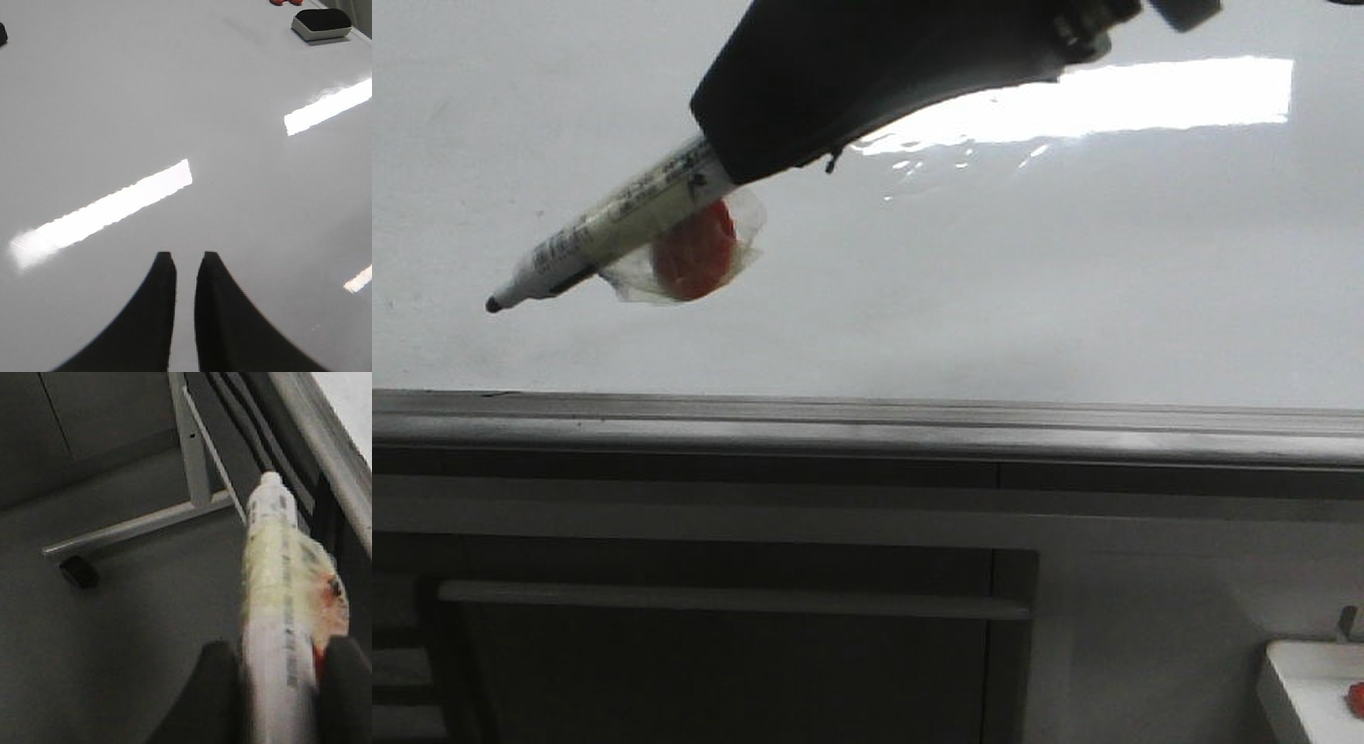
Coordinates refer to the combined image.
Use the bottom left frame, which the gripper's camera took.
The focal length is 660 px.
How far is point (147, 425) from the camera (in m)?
1.292
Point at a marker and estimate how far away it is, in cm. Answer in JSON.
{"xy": [279, 594], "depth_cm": 12.2}
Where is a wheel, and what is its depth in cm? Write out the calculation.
Location: (80, 571)
Opposite edges: (67, 560), (94, 587)
Size in pixels = sqrt((94 - 67)**2 + (587 - 560)**2) = 38 px
Real size ~ 7.4 cm
Depth = focal length * real size / size in pixels = 660 * 7.4 / 38 = 128.5 cm
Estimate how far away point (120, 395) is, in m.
1.203
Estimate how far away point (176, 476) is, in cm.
139.2
